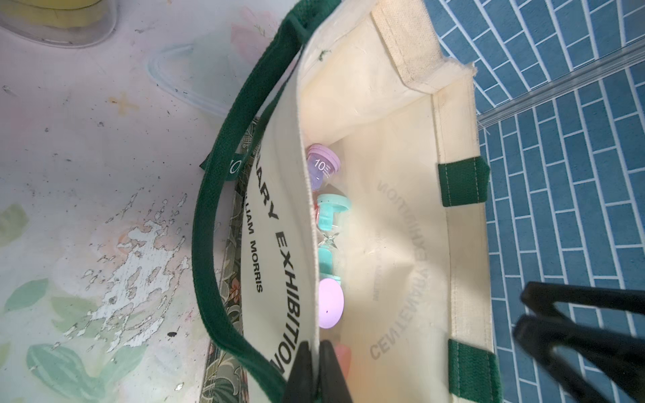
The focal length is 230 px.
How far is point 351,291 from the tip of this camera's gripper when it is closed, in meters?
0.19

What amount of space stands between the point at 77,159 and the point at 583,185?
3.256ft

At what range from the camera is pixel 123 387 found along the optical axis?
201 mm

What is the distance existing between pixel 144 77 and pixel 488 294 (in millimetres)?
403

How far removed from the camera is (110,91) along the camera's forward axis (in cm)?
22.9

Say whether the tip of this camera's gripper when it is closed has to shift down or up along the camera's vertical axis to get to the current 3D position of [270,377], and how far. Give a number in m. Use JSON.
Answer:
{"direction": "down", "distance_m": 0.025}

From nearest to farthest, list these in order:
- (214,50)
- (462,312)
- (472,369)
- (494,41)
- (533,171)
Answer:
(472,369), (462,312), (214,50), (494,41), (533,171)

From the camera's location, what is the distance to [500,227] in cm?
72.0

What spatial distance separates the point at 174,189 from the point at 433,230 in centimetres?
28.1

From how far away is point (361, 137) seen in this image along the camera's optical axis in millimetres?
257

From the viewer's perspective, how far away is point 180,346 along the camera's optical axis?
9.03 inches

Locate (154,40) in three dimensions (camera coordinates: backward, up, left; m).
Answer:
(-0.261, 0.182, 0.191)

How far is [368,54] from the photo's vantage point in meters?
0.17

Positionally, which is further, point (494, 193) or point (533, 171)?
point (494, 193)

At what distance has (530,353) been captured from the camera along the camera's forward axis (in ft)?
0.46

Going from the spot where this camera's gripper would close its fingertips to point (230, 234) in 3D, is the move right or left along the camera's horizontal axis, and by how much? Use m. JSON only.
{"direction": "left", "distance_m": 0.104}

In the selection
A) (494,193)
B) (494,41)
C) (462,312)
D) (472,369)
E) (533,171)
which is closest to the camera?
(472,369)

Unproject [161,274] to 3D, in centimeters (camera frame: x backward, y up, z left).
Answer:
(-23.0, -6.4, 16.1)

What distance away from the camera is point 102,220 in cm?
21.1

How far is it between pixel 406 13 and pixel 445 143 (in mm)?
101

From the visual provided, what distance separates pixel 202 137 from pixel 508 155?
0.90 m

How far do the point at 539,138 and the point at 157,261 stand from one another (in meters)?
0.98

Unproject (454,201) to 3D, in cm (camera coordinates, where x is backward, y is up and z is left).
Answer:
(-21.3, 0.6, -12.7)

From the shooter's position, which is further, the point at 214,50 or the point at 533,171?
the point at 533,171

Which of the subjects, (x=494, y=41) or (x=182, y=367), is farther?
(x=494, y=41)

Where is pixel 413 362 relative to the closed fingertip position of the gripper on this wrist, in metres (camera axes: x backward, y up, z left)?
(-0.116, -0.085, -0.088)

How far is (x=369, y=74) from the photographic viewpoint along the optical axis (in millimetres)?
184
